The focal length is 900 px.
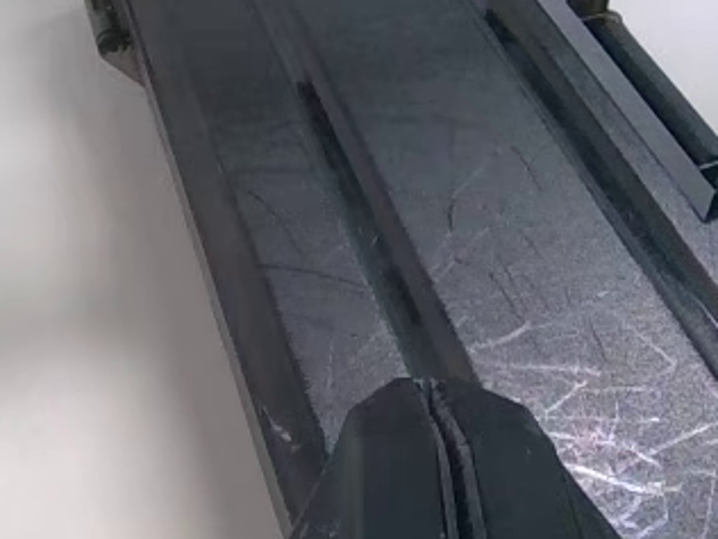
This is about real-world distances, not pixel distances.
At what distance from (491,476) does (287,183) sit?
0.215 feet

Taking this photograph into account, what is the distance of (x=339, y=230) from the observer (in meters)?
0.122

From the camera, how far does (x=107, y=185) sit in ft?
0.518

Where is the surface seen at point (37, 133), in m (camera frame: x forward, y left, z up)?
(0.166, 0.059, 0.025)

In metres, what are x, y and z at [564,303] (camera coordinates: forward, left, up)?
(0.114, -0.026, -0.004)

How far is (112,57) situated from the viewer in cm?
16.8

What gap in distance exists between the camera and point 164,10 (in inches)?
6.02

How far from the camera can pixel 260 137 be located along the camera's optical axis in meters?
0.133

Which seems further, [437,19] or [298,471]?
[437,19]

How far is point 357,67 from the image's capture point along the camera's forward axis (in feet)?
0.469

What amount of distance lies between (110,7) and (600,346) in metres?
0.108

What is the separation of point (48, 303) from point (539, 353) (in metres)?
0.076

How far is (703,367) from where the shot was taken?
0.359 ft

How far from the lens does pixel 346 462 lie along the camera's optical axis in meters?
0.075

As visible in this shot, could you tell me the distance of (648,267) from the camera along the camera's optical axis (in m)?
0.119

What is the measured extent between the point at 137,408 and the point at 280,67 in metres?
0.057

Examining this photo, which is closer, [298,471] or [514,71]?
[298,471]

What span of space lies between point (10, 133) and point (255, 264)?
73 mm

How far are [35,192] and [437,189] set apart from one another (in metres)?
0.073

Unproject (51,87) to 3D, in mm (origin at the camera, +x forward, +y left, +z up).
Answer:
(174, 59, 35)
